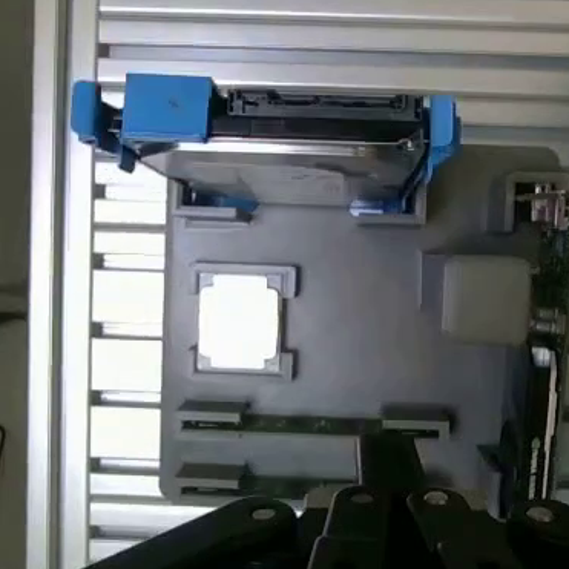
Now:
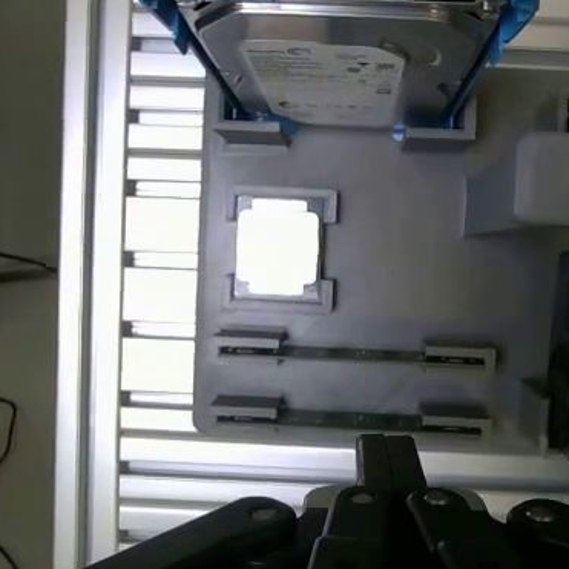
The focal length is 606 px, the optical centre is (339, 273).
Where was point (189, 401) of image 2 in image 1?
[156, 466]
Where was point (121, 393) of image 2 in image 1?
[91, 460]
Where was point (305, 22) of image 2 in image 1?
[241, 155]
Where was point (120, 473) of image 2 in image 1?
[90, 537]
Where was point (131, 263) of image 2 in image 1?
[99, 332]
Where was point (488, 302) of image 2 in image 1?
[444, 372]
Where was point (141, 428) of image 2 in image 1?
[110, 493]
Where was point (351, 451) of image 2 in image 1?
hidden
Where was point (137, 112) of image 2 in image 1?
[103, 187]
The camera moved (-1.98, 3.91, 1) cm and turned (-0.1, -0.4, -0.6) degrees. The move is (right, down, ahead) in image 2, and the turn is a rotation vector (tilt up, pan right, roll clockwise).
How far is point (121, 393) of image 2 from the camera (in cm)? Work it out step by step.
Same point in image 1: (91, 460)
Lens distortion: small
Without the rotation = (91, 460) rotated by (0.1, 0.4, 0.6) degrees = (94, 456)
Parallax in y = 456 - 393 = 63 px
Pixels from centre = 456 - 273 = 183 px
Depth = (focal length * move down - pixels from centre * move ahead) / parallax = (606 * 3.91 - 183 * 1) / 63 = (2369.46 - 183) / 63 = 2186.46 / 63 = 34.7 cm
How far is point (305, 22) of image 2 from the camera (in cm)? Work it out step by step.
Same point in image 1: (241, 155)
Lens distortion: small
Without the rotation = (241, 155) rotated by (0.1, 0.4, 0.6) degrees = (247, 153)
Parallax in y = 153 - 22 = 131 px
Pixels from centre = 153 - 273 = -120 px
Depth = (focal length * move down - pixels from centre * move ahead) / parallax = (606 * 3.91 - (-120) * 1) / 131 = (2369.46 - (-120)) / 131 = 2489.46 / 131 = 19.0 cm
